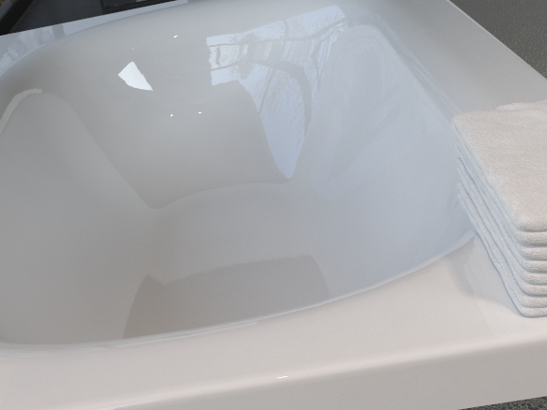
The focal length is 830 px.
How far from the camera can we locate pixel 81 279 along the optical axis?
6.20ft

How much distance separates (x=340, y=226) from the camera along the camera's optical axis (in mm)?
2042

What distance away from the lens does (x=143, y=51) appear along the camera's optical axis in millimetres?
2509

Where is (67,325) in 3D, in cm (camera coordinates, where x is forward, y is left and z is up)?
(172, 43, -25)

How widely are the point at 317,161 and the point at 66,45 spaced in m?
0.83

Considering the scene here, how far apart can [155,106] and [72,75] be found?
27 cm

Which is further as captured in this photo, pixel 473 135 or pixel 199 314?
pixel 199 314

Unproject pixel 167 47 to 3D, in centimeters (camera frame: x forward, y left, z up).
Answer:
(252, 33, 49)

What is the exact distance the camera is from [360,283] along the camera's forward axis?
5.95 feet

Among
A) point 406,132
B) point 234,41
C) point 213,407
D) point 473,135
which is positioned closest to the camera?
point 213,407

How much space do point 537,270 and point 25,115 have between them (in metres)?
1.56

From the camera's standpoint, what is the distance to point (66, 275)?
6.06ft

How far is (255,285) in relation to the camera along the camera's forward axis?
198cm

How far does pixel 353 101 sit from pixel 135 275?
2.46 feet

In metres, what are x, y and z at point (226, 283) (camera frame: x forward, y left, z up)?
(2.01, 0.11, -0.19)

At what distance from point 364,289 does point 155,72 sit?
1.63 metres

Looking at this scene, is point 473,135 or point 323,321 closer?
point 323,321

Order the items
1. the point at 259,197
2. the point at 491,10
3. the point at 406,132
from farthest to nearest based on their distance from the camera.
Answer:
the point at 491,10 → the point at 259,197 → the point at 406,132

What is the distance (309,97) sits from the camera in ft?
8.04

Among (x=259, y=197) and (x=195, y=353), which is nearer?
(x=195, y=353)

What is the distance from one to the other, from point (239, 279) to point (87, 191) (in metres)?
0.53

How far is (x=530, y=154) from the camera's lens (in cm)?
102

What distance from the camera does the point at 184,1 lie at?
2.62 metres
